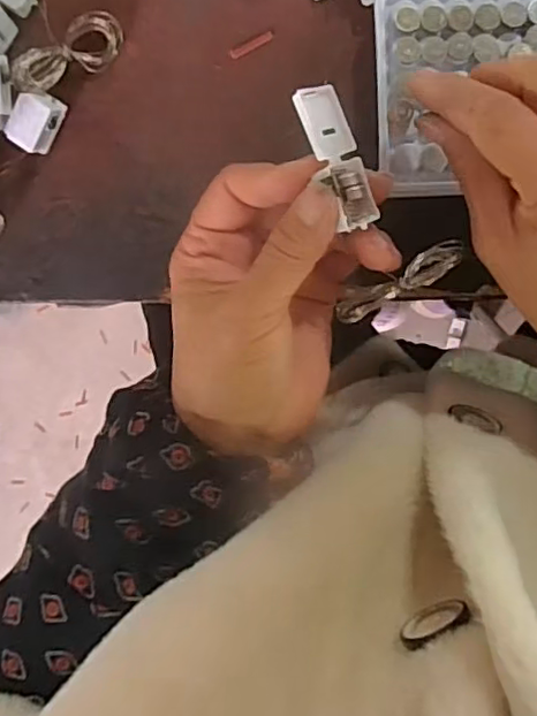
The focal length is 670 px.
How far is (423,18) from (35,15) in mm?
188

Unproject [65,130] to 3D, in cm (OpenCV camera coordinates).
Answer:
(-10.0, -11.4, 32.3)

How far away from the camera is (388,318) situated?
0.841 m

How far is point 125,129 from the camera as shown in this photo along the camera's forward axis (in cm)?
32.1

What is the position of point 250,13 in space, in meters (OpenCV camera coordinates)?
(-0.009, -0.168, 0.302)

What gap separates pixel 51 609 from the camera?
310 mm

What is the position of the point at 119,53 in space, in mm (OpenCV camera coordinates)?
(-73, -150, 311)

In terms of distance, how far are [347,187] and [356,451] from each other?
0.113 m

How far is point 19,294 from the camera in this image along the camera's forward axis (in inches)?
13.54

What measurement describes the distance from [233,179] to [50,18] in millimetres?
137

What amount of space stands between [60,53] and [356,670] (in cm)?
28.4

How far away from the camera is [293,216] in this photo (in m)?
0.246

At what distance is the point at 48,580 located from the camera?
1.023 ft

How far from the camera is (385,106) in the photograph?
11.08 inches

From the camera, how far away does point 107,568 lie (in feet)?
0.974

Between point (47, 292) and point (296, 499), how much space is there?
6.54 inches

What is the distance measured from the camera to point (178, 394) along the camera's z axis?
0.933ft
